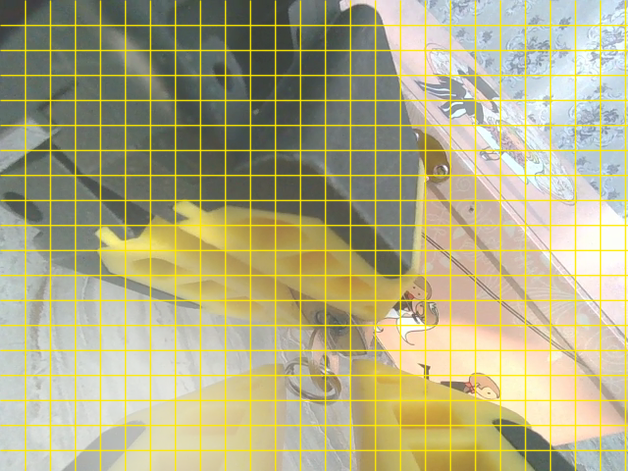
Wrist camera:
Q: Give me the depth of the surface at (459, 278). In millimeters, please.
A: Roughly 152 mm.
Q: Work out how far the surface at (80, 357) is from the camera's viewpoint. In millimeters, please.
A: That's 109 mm.
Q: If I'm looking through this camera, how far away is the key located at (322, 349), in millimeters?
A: Depth: 100 mm.
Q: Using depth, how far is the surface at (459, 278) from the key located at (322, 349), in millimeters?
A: My estimate is 77 mm.
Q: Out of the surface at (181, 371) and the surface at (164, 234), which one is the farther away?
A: It's the surface at (181, 371).
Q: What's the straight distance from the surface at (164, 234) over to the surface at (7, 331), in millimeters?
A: Approximately 77 mm.
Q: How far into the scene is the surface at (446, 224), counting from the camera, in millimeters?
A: 149 mm, roughly.
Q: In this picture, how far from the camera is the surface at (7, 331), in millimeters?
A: Around 103 mm.
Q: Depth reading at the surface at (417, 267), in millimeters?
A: Close to 70 mm.
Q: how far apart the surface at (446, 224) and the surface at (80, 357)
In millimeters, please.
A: I get 131 mm.
